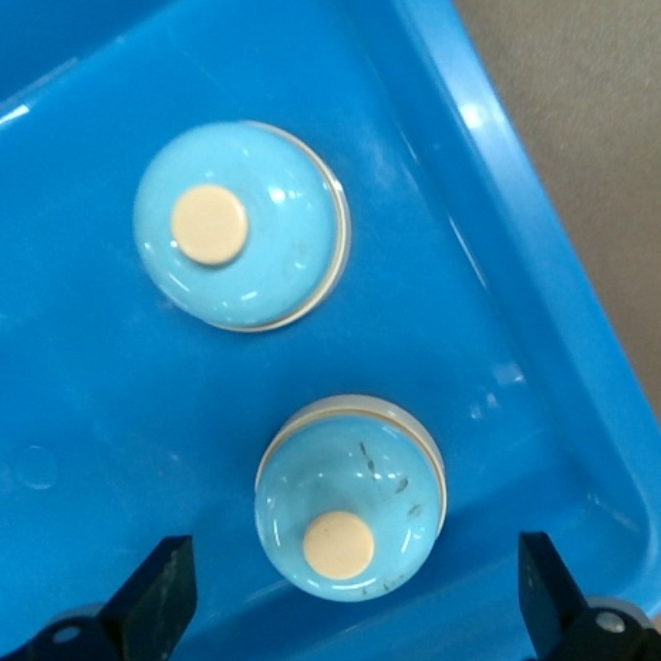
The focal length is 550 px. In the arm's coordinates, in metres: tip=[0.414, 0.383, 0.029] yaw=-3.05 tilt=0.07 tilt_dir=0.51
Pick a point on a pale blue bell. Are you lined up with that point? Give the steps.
Pale blue bell: at (350, 495)
Going straight down, the gripper lands at: (356, 543)
Error right in the picture: about 0.000 m
Error up in the picture: about 0.017 m
Picture right, in the arm's axes = (cos(yaw), sin(yaw)) = (cos(-3.05), sin(-3.05)) = (-0.996, -0.091)
Picture up, in the arm's axes = (-sin(yaw), cos(yaw)) = (0.091, -0.996)
Move = error right * picture right + error up * picture up = 0.000 * (-0.996, -0.091) + 0.017 * (0.091, -0.996) = (0.002, -0.017) m
New position = tip + move = (0.414, 0.383) + (0.002, -0.017) = (0.416, 0.366) m
Distance to move = sqrt(0.002^2 + (-0.017)^2) = 0.017 m
Lined up (within 0.02 m)? 0.017 < 0.02, so yes
